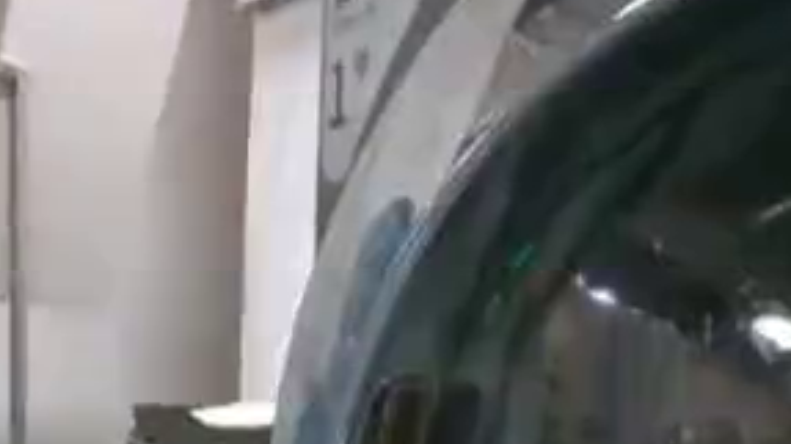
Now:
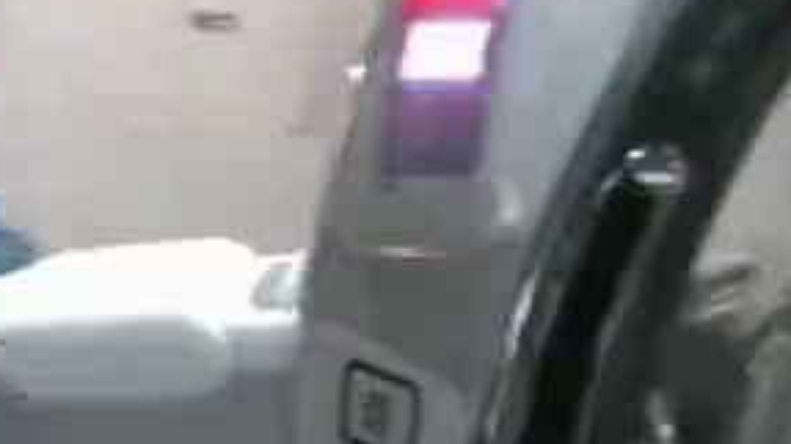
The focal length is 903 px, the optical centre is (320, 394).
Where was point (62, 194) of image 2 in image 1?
out of view
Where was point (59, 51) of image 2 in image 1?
out of view
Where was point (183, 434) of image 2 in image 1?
out of view
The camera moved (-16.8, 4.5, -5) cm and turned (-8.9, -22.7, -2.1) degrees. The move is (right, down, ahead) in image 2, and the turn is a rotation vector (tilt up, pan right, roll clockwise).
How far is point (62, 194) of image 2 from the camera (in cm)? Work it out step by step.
In image 1: out of view, so can't triangulate
Depth ≈ 318.7 cm
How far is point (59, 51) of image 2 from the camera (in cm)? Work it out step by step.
In image 1: out of view, so can't triangulate
Depth ≈ 306.4 cm
